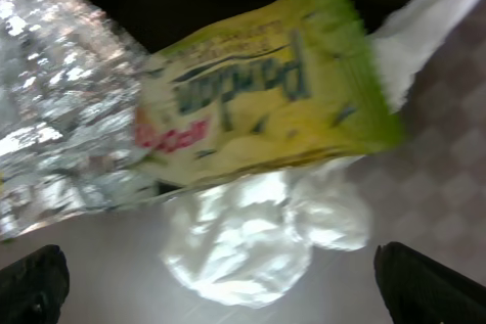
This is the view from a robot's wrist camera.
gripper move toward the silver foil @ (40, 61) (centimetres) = 5.4 left, 5.1 up, 3.1 forward
